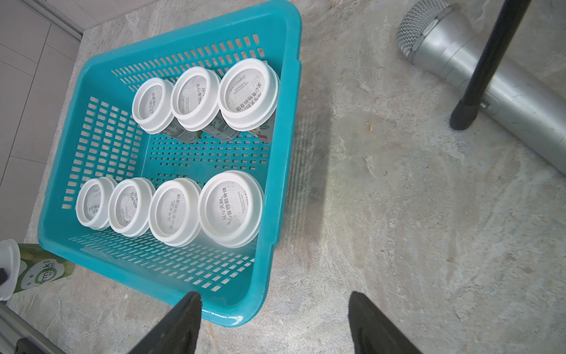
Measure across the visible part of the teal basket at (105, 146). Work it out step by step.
True size ≈ 26.7 cm
Edges: (145, 293), (203, 21)
Size in pixels = √((203 − 145)² + (293 − 21)²) = 278 px
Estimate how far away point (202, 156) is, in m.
0.325
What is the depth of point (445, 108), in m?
0.209
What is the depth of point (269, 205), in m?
0.153
